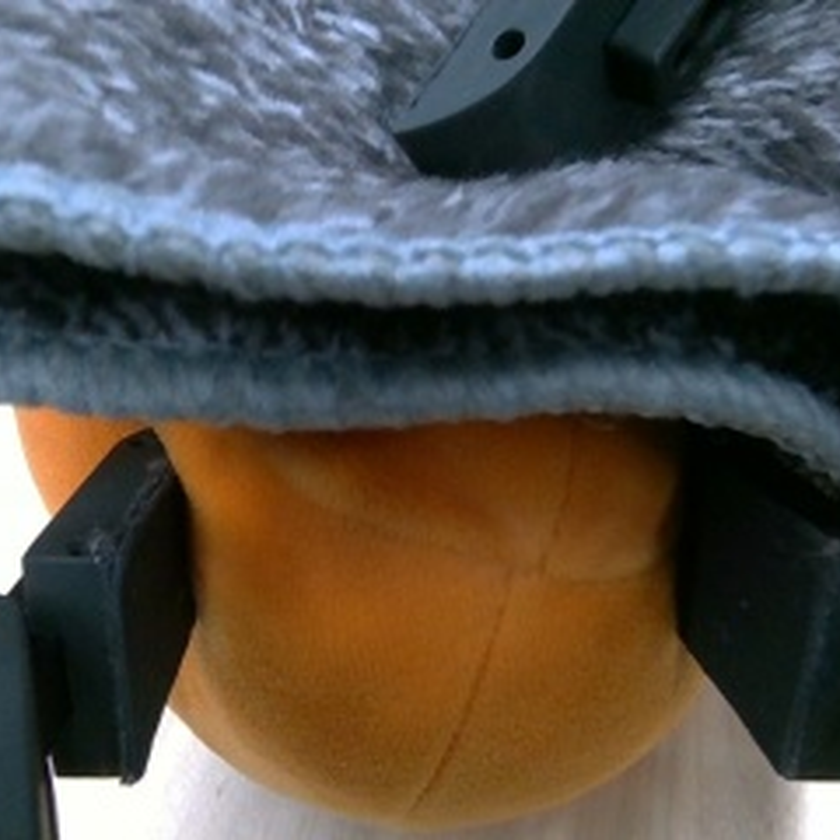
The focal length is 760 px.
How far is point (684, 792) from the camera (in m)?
0.137
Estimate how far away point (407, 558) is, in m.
0.078
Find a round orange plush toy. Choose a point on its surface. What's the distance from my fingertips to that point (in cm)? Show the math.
Where the fingertips would meet: at (425, 471), depth: about 11.4 cm
Round orange plush toy: at (432, 614), depth: about 8.0 cm
Forward = object depth - fingertip depth = 8.0 - 11.4 = -3.4 cm
Right of the fingertips: about -0.2 cm
Down from the fingertips: about 1.3 cm
Total distance = sqrt(forward^2 + right^2 + down^2) = sqrt((-3.4)^2 + (-0.2)^2 + 1.3^2) = 3.6 cm
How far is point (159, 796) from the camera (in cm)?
16.2
